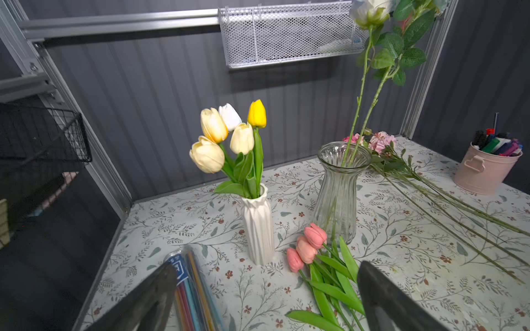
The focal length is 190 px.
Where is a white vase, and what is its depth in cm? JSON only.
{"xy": [256, 207], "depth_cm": 33.7}
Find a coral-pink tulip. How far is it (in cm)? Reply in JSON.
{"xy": [295, 262], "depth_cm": 38.4}
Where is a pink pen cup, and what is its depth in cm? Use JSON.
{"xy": [483, 170], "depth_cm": 49.8}
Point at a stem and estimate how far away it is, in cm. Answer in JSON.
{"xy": [365, 71], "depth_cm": 35.8}
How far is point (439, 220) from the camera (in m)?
0.470
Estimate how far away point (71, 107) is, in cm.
46.7
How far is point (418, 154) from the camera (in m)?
0.709
